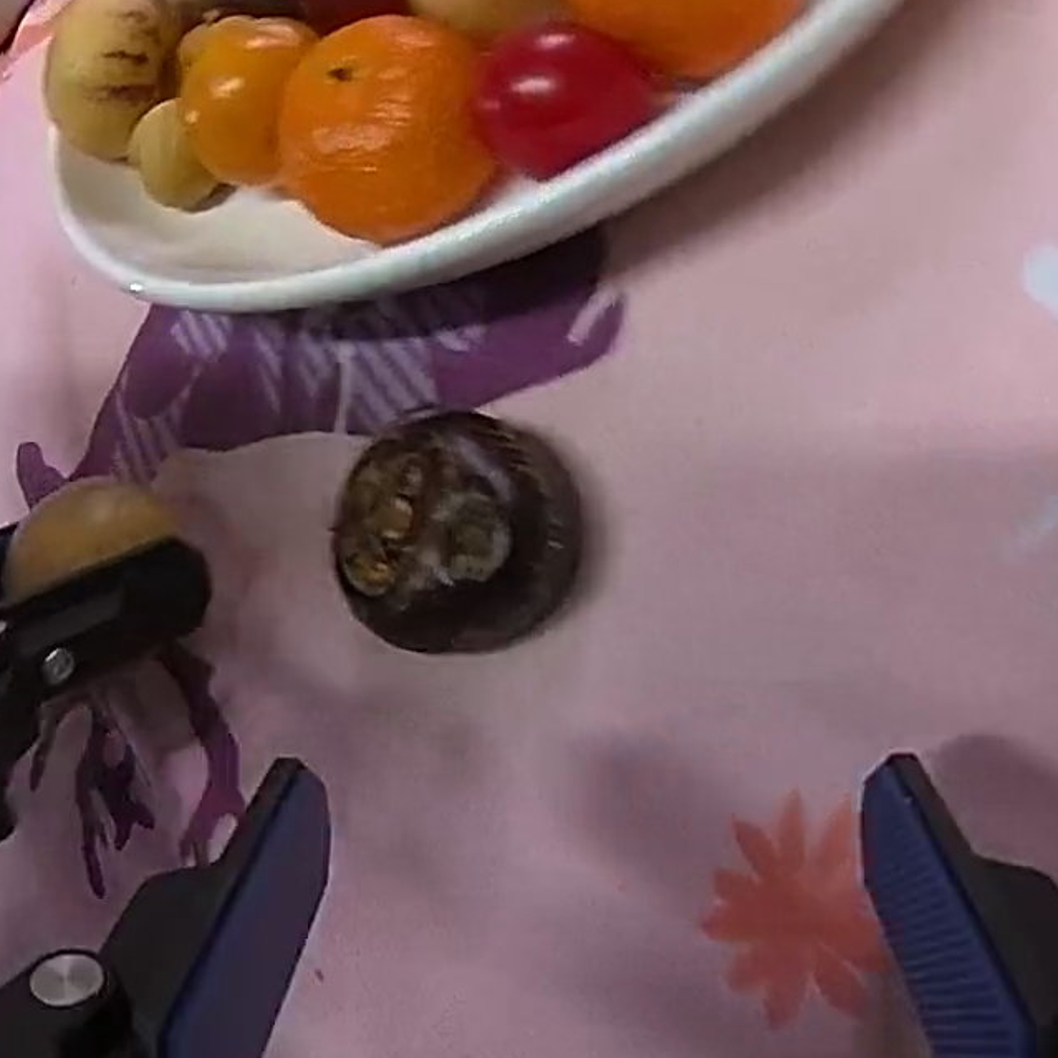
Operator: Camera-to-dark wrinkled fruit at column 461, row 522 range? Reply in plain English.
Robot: Maybe 157 millimeters.
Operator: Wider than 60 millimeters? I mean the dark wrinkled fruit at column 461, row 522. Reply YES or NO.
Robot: NO
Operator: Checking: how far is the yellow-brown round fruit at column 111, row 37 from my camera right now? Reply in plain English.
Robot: Depth: 202 millimeters.
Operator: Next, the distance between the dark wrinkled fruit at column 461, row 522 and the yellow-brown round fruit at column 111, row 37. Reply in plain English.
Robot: 155 millimeters
